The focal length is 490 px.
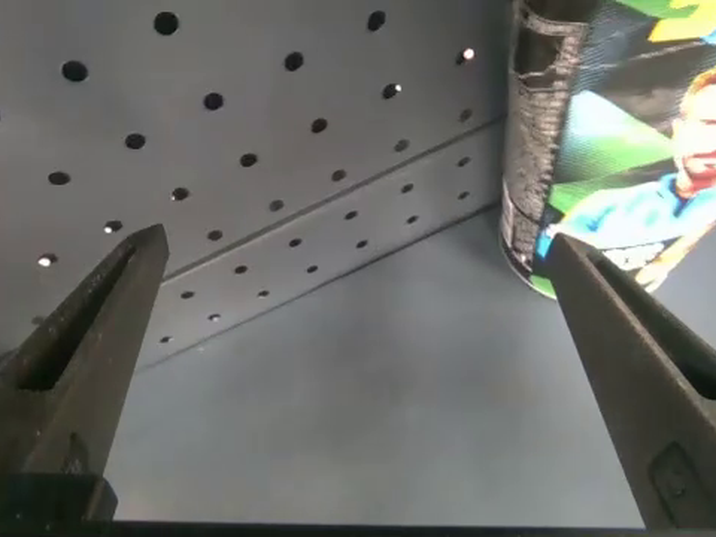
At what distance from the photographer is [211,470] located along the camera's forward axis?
0.666 feet

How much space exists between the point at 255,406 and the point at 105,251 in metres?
0.094

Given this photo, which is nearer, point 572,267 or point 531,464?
point 572,267

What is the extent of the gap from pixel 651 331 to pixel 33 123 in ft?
0.483

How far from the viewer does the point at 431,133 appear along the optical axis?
179 mm

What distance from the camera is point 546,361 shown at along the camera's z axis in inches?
7.90

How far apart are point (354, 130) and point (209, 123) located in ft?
0.160

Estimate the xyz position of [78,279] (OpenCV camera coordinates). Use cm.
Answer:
(-10.0, 0.4, 16.7)

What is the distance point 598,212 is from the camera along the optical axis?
162 mm

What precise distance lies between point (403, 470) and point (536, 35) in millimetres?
154

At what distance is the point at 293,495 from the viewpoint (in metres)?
0.193

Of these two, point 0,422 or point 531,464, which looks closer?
point 0,422

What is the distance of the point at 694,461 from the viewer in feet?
0.259

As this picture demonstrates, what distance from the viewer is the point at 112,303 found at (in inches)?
3.61

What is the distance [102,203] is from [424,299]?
0.137 metres

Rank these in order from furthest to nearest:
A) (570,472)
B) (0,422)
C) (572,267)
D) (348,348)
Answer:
1. (348,348)
2. (570,472)
3. (572,267)
4. (0,422)

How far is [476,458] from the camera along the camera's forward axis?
0.189 m

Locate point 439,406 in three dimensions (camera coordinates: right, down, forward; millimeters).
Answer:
(32, 55, 200)

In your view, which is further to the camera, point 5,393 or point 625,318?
point 625,318

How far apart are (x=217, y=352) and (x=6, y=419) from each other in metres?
0.162

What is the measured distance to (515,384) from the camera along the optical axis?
199mm

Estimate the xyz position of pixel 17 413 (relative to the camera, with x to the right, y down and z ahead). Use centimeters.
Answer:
(-5.1, 2.2, 6.9)

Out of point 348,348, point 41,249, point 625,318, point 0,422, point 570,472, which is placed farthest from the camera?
point 348,348
